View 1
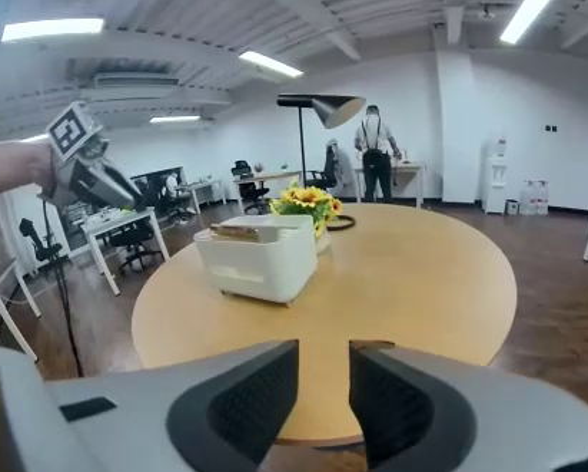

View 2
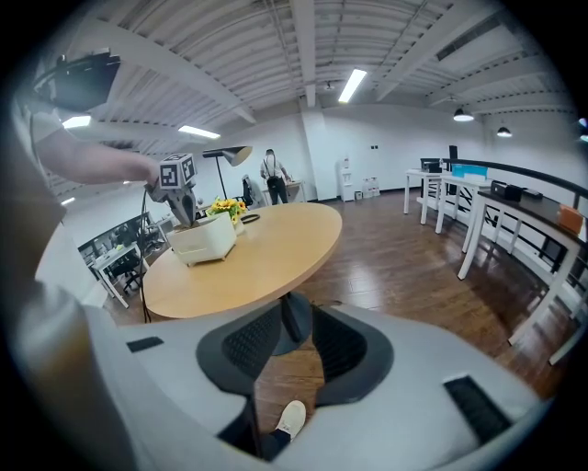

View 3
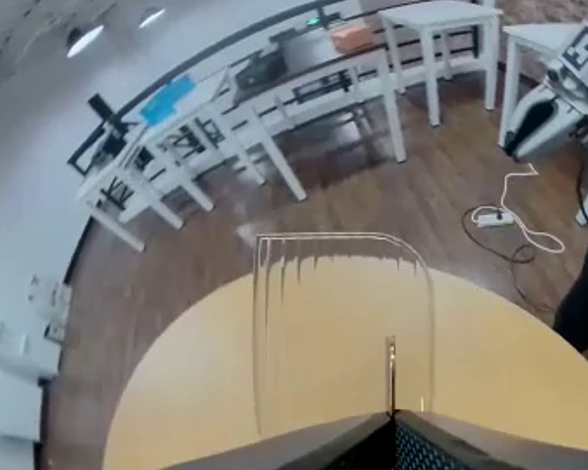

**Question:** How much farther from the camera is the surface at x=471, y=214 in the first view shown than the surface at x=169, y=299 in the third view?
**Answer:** 0.54 m

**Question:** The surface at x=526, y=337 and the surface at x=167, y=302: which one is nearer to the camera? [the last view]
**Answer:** The surface at x=526, y=337

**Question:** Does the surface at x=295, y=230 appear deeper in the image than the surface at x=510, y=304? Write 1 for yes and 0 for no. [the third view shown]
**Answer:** 1

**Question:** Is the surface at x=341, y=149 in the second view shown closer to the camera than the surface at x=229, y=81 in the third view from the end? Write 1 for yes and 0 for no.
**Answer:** 1

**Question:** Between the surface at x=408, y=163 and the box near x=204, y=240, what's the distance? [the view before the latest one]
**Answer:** 4.88 m

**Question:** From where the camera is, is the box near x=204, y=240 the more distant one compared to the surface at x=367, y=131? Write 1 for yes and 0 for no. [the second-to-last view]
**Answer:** 0

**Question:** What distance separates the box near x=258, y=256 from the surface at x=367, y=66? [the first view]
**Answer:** 4.17 m

